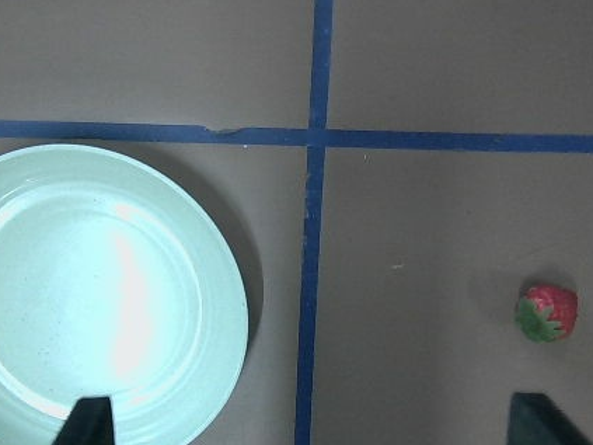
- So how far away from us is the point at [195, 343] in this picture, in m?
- Roughly 0.386 m.
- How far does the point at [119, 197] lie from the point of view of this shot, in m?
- Roughly 0.368 m.
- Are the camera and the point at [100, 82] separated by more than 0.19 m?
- Yes.
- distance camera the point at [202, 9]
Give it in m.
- Roughly 0.361 m.
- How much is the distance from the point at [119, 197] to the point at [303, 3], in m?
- Roughly 0.147 m.
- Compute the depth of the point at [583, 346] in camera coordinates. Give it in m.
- Roughly 0.399 m.
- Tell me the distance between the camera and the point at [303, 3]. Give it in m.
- Roughly 0.361 m.
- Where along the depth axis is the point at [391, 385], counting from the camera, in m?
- Roughly 0.403 m.
